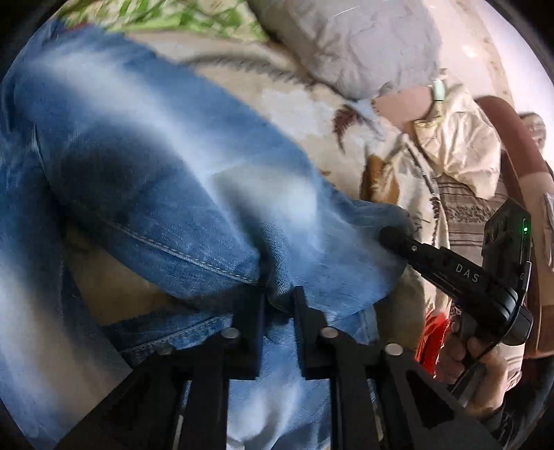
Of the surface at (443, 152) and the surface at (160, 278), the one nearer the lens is the surface at (160, 278).
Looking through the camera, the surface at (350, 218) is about 19.2 cm away.
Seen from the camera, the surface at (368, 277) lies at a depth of 16.0 cm.
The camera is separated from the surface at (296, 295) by 11.0 cm.
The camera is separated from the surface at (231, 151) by 14.6 cm.
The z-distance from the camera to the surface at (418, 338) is 17.5 cm.
